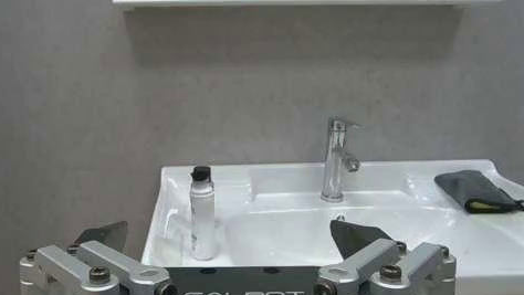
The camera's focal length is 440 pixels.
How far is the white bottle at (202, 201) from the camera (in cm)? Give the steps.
Physical size ≈ 15.6 cm
Edge pixels: (202, 166), (204, 260)
Size in the image = √((204 − 202)² + (260 − 166)²) = 94 px
Depth = focal length × physical size ÷ size in the image = 440 × 15.6 ÷ 94 = 73.0 cm
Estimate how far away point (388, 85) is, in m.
1.027
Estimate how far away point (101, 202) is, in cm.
106.2
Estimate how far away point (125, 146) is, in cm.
103.7
